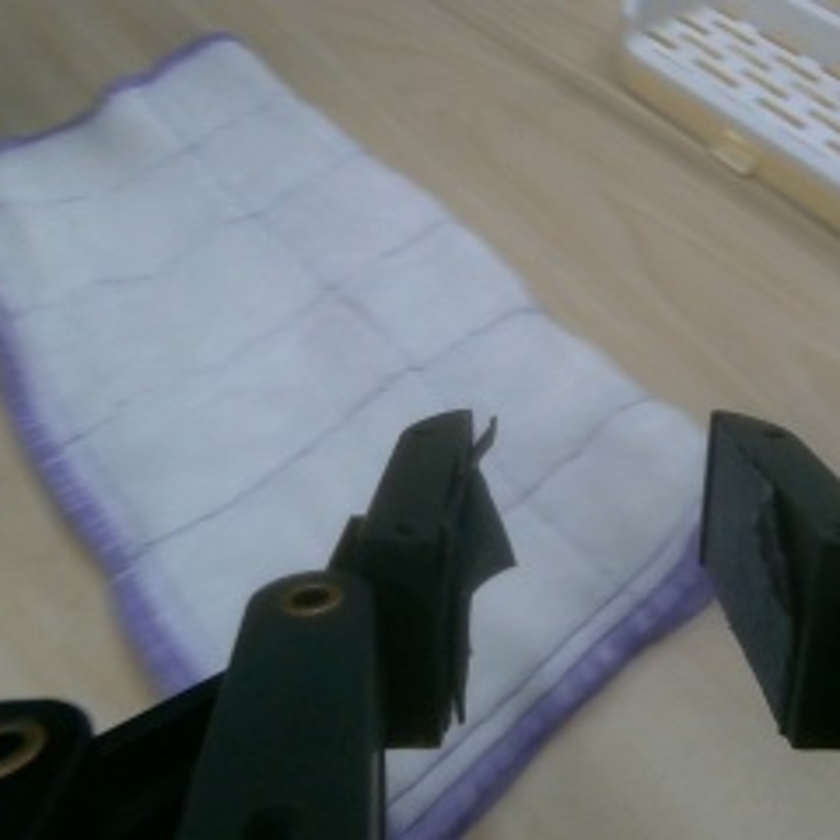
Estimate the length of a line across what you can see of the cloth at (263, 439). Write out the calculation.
True span ≈ 15.3 cm
Edge pixels: (118, 614), (450, 216)
Span in the image = √((450 - 118)² + (614 - 216)²) = 518 px
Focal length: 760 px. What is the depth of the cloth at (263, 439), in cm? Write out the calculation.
Distance = focal length × true span / span in the image = 760 × 15.3 / 518 = 22.4 cm
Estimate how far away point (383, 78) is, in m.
0.300
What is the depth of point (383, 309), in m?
0.230
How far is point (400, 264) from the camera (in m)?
0.241
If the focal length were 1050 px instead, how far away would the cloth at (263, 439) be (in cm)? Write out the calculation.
Distance = focal length × true span / span in the image = 1050 × 15.3 / 518 = 31.0 cm
